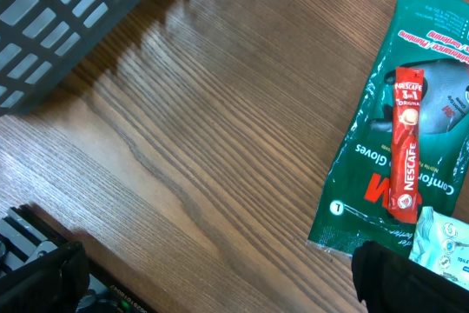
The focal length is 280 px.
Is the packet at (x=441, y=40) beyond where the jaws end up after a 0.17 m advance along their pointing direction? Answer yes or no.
yes
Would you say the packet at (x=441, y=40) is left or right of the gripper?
right
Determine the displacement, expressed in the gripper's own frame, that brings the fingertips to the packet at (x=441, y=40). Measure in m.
right by 0.222 m / up by 0.054 m / forward by 0.240 m
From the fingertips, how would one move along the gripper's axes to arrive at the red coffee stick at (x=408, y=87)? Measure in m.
right by 0.185 m / up by 0.011 m / forward by 0.214 m
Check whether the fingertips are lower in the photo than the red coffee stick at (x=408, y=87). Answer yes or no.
yes
